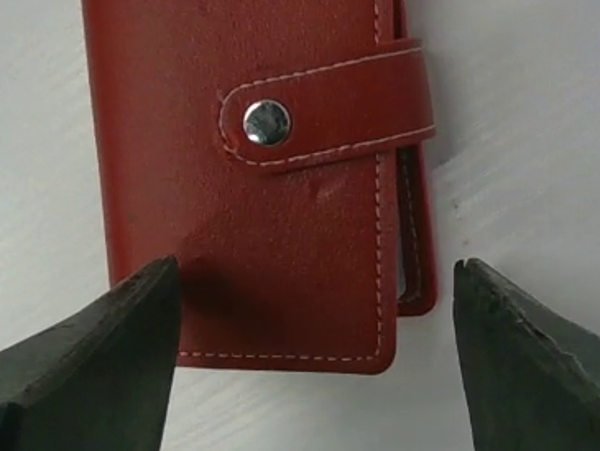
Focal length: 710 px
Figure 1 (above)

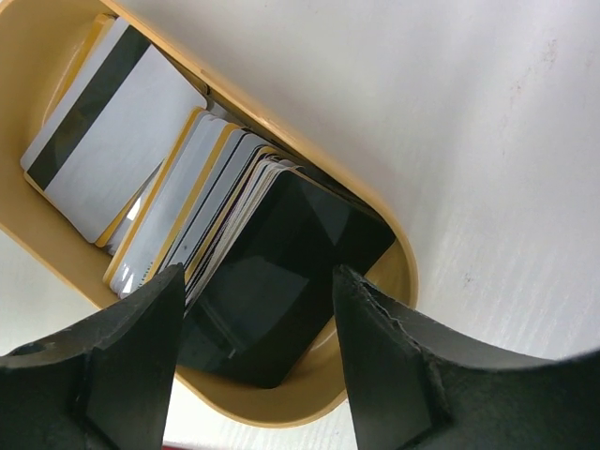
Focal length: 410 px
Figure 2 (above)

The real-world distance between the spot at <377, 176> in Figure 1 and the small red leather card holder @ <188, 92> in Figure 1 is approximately 1.7 inches.
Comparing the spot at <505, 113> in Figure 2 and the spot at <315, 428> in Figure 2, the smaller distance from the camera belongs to the spot at <505, 113> in Figure 2.
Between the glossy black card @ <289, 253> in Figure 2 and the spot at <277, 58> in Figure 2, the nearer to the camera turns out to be the glossy black card @ <289, 253> in Figure 2.
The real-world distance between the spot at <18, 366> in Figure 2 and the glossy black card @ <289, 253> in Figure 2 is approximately 3.8 inches.
